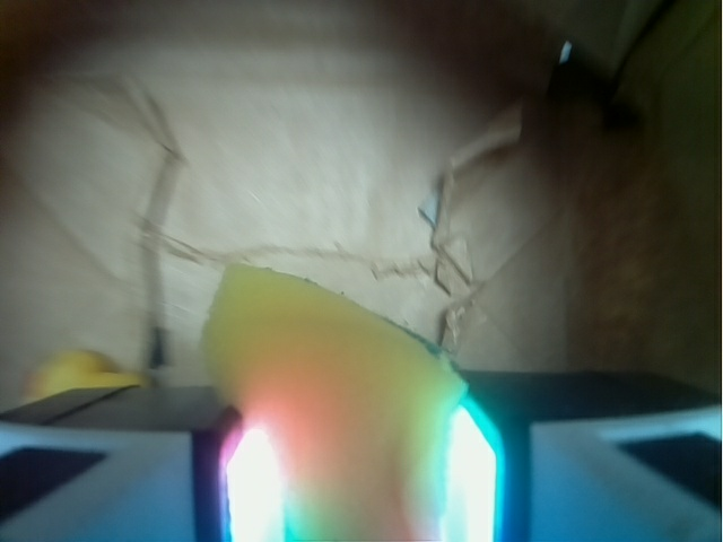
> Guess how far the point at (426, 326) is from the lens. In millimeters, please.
That's 143 millimeters.
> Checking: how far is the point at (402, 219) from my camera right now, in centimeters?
The depth is 14 centimeters.
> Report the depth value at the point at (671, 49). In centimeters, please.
Somewhere near 7 centimeters.
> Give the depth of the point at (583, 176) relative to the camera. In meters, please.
The camera is 0.14 meters from the point at (583, 176).
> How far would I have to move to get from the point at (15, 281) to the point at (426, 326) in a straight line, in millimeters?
Roughly 154 millimeters in a straight line.
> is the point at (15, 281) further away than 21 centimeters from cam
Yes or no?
no
